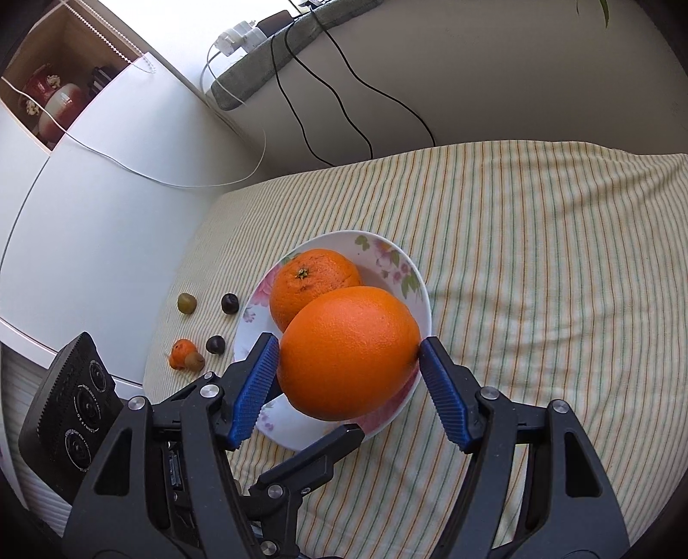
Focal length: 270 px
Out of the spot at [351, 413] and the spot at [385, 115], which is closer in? spot at [351, 413]
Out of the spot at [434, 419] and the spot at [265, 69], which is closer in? spot at [434, 419]
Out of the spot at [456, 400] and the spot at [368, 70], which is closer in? spot at [456, 400]
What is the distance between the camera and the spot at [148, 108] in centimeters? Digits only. 35.4
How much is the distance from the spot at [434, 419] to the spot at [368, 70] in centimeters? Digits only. 43.1
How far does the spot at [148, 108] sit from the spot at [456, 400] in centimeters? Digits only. 65.7
